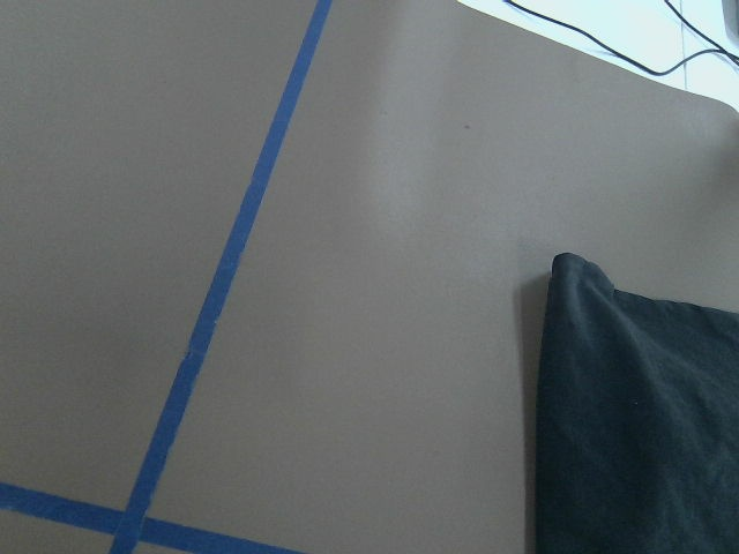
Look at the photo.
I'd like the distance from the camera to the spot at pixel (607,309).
Approximately 32.7 cm
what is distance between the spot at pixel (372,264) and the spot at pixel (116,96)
Approximately 17.8 cm
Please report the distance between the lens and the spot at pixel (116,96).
Approximately 31.2 cm
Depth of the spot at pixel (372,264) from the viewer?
Approximately 31.5 cm
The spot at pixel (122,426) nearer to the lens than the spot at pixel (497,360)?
Yes
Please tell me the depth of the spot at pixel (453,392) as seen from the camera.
Approximately 29.9 cm
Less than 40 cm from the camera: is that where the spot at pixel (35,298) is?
Yes
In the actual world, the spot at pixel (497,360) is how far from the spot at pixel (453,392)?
Approximately 3.5 cm
